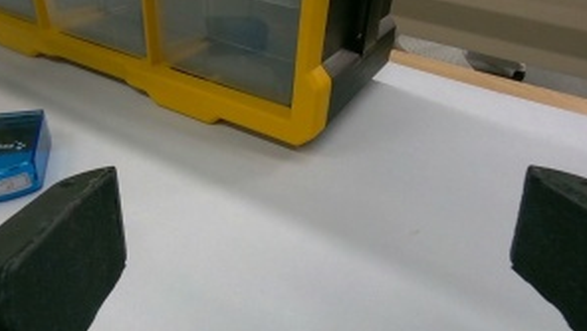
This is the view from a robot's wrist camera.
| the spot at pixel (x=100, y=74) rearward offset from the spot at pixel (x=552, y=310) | 15 centimetres |
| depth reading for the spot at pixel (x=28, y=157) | 22 centimetres |
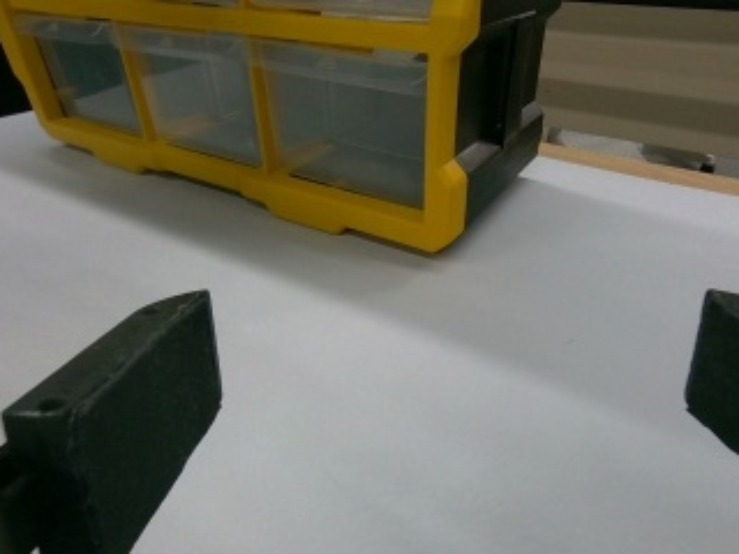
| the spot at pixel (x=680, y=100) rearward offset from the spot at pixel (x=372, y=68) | 91 centimetres |
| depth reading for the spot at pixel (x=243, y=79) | 30 centimetres |
